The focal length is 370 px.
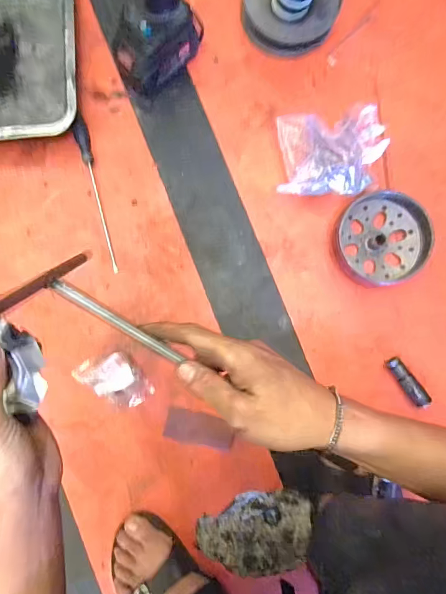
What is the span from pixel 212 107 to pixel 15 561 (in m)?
0.614

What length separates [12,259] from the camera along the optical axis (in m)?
0.550

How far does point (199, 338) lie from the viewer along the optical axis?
10.87 inches

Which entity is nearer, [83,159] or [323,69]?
[83,159]

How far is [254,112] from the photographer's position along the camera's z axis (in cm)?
61.8

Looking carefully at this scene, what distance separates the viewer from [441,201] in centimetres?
60.9

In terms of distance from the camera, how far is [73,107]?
1.787 ft

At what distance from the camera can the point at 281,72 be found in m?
0.630

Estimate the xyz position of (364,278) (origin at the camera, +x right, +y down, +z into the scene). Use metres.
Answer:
(0.208, -0.025, 0.585)

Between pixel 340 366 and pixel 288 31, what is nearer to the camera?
pixel 340 366

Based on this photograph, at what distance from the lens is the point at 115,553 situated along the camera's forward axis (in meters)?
0.485

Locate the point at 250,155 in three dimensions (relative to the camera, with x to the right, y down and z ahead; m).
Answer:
(0.039, -0.218, 0.607)

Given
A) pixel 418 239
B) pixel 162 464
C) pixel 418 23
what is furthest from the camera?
pixel 418 23

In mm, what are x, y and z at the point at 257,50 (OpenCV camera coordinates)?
(51, -386, 631)

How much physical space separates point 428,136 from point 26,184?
0.631m

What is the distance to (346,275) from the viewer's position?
58.5cm

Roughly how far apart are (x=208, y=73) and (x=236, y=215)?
227mm

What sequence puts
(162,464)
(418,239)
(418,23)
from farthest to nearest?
(418,23) → (418,239) → (162,464)

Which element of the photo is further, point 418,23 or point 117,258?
point 418,23

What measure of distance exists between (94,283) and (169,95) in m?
0.297

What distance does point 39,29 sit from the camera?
608mm

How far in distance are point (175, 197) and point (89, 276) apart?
0.598ft

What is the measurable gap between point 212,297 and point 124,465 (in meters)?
0.283
